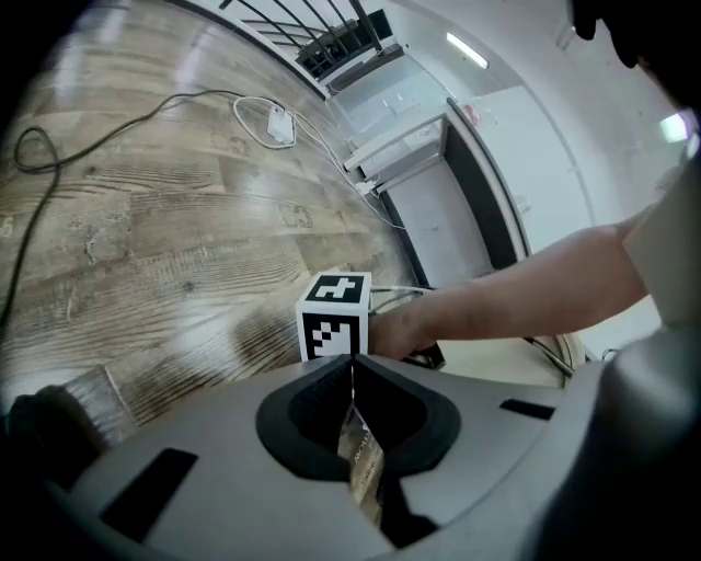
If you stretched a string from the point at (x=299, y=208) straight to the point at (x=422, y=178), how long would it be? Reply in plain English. About 1.47 m, straight-line.
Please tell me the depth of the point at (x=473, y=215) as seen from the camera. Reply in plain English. Looks like 1.23 m.
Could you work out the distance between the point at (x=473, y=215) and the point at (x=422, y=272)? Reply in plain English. Somewhere around 0.72 m.
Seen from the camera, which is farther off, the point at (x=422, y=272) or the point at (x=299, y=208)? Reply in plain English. I'd go with the point at (x=422, y=272).
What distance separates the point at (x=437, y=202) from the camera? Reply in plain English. About 1.37 m from the camera.
